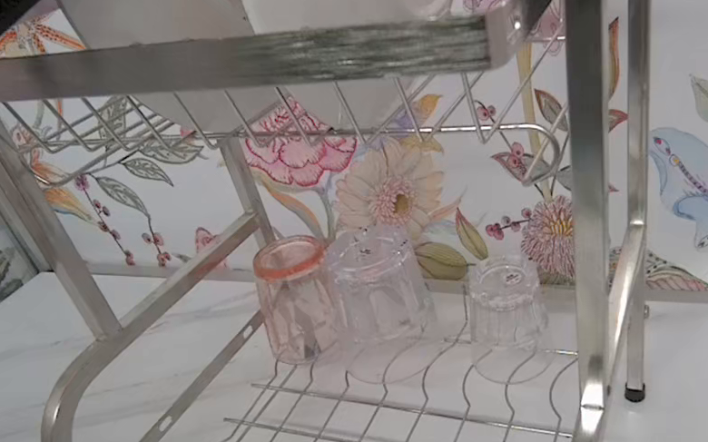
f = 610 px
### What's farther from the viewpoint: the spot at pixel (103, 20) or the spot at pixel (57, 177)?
the spot at pixel (57, 177)

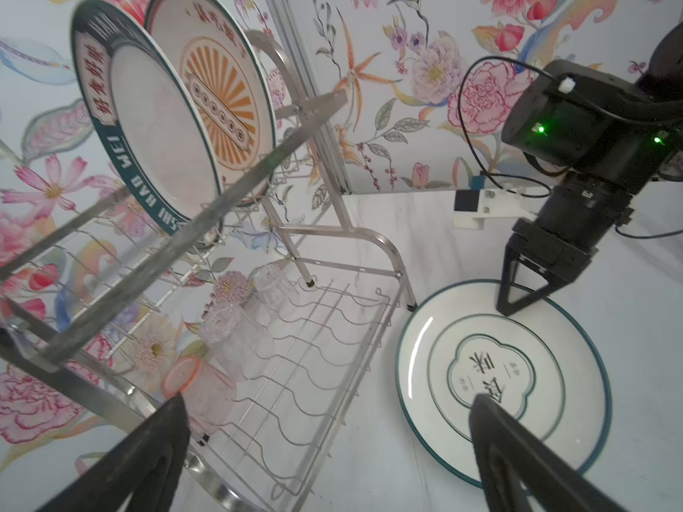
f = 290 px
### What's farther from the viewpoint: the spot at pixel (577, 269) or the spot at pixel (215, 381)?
the spot at pixel (215, 381)

